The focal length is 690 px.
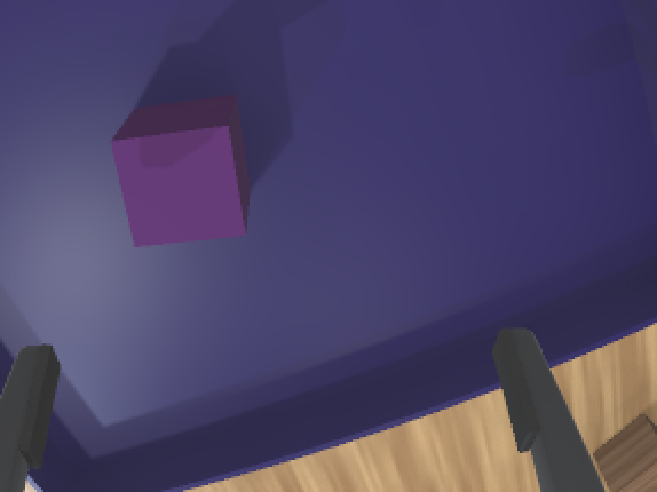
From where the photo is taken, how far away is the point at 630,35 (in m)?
0.179

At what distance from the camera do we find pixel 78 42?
0.171m

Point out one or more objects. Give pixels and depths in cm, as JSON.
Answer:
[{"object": "tray", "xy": [353, 33], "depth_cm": 17.5}, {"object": "block", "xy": [184, 172], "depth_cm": 16.0}, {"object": "cube", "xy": [642, 467], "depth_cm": 23.2}]

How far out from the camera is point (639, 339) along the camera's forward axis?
0.763ft

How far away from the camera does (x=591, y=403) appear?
245 mm

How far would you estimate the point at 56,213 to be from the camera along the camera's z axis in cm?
19.3

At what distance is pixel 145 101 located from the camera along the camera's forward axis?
0.590 ft
